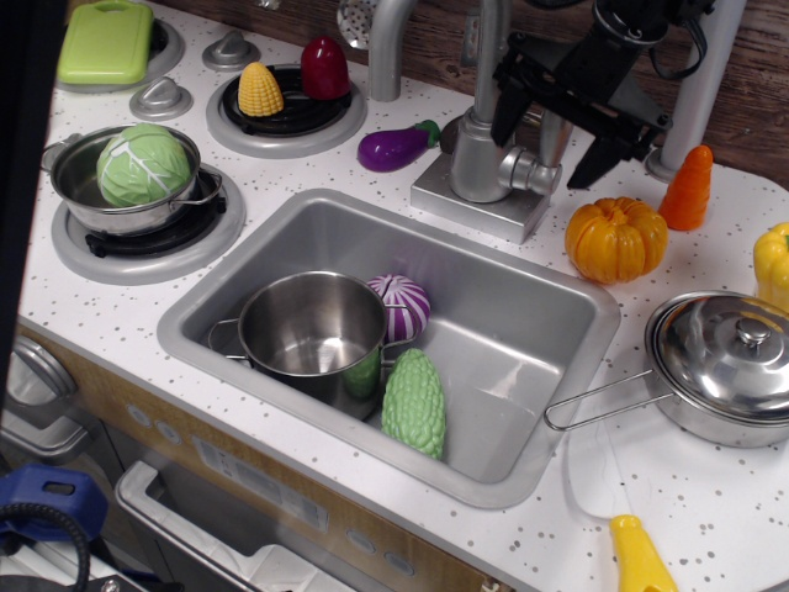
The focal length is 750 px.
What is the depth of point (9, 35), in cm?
12.4
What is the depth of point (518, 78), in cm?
42.4
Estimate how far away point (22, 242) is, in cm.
14.5
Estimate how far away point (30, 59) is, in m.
0.128
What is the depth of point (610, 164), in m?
0.437
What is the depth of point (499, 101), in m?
0.438
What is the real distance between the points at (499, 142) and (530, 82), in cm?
4.5
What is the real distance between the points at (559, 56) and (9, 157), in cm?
34.5
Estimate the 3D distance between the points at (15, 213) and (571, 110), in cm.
35.1
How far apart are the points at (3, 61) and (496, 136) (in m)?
0.363
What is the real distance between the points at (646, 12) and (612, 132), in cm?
8.0
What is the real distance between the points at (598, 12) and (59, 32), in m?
0.305
